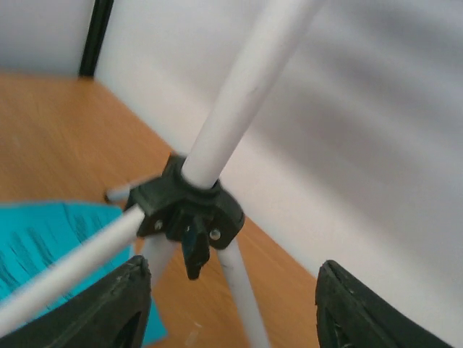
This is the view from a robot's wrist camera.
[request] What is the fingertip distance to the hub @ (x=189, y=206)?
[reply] about 6.9 cm
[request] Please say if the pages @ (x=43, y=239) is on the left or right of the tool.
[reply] left
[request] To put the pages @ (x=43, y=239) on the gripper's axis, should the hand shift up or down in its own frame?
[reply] down
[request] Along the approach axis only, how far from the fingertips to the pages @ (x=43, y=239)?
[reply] about 18.8 cm
